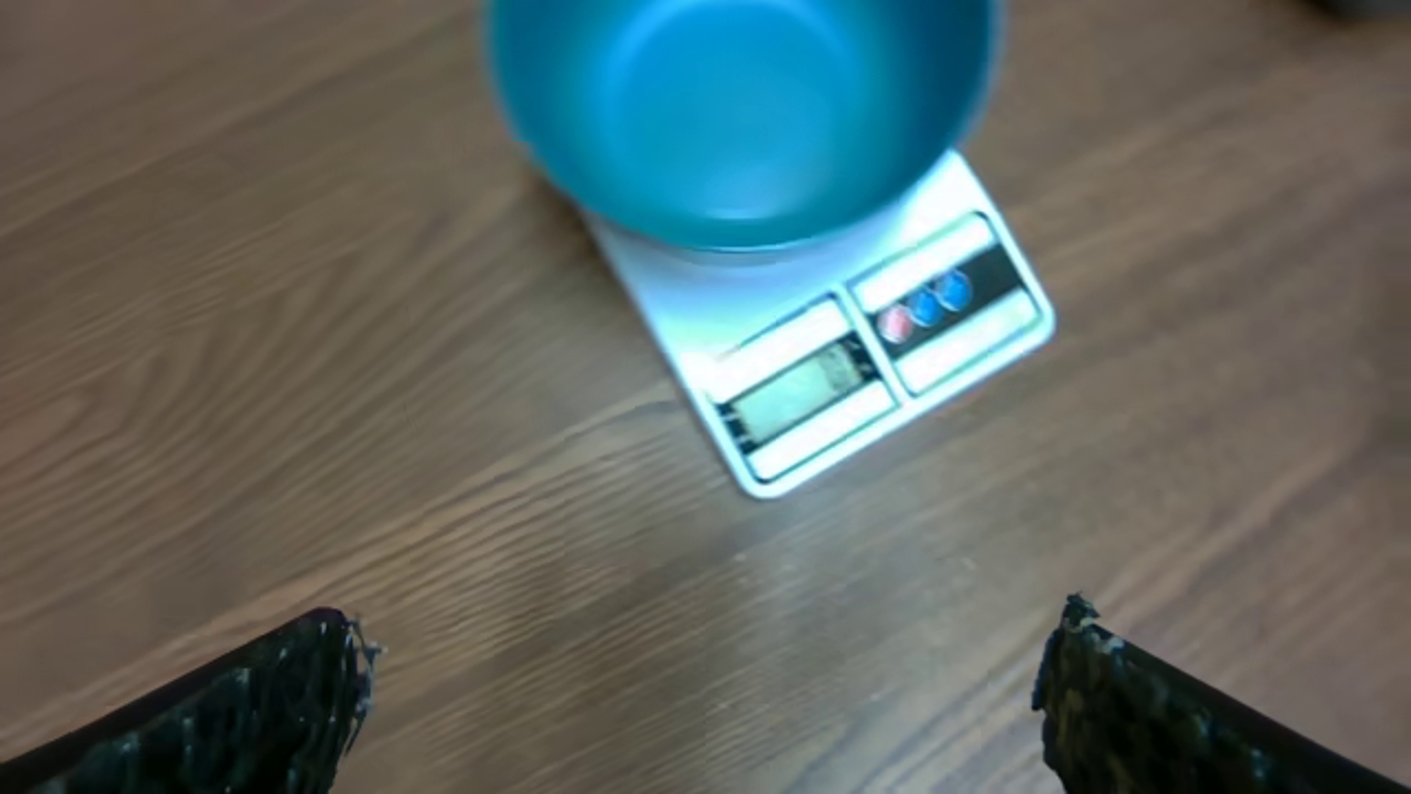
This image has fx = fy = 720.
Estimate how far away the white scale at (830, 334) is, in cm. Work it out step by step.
Actual size ≈ 15.2 cm
Edge pixels: (671, 365), (980, 187)
Apparent size = √((980 - 671)² + (365 - 187)²) = 357 px
Depth = focal length × actual size / apparent size = 720 × 15.2 / 357 = 30.7 cm
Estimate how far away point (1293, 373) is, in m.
0.31
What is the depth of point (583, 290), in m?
0.32
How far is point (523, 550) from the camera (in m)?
0.31
